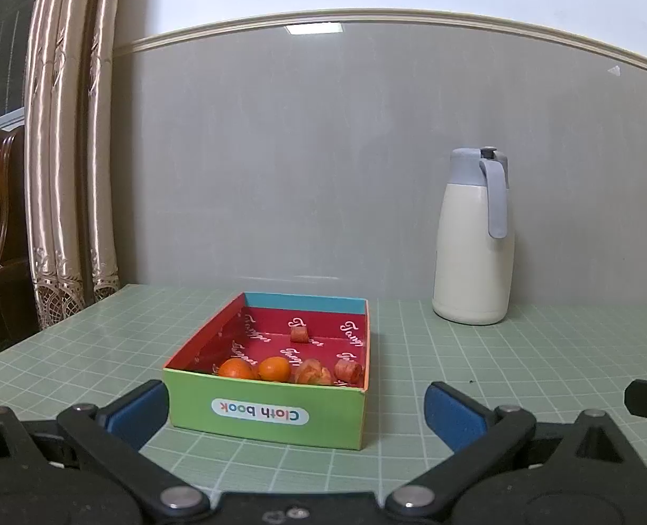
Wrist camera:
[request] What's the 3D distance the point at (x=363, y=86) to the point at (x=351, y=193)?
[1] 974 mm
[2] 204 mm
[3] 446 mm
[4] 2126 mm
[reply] [2] 204 mm
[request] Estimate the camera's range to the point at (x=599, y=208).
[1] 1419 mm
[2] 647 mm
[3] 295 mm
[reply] [2] 647 mm
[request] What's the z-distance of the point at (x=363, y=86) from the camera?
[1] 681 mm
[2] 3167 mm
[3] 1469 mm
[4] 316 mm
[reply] [1] 681 mm
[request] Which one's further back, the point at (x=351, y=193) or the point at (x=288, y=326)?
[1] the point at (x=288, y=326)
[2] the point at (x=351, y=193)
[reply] [2] the point at (x=351, y=193)
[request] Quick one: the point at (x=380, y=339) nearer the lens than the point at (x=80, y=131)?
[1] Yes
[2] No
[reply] [1] Yes
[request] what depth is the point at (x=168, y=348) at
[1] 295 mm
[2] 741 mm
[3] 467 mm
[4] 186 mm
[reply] [3] 467 mm
